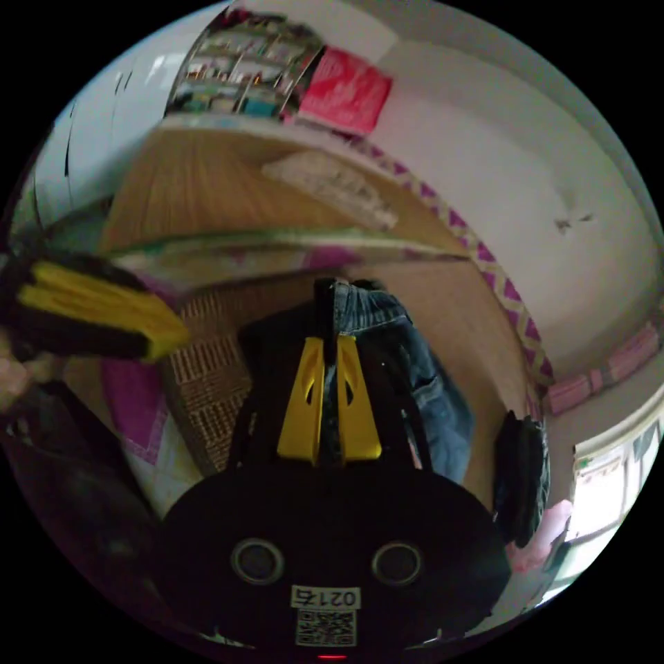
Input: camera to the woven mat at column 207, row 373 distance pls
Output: about 18.9 centimetres
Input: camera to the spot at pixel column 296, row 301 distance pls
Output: about 28.2 centimetres
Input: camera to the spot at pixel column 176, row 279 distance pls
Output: about 20.7 centimetres
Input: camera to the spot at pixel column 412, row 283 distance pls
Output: about 49.7 centimetres
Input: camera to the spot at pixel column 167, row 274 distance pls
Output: about 20.2 centimetres
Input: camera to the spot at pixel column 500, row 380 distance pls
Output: about 57.1 centimetres
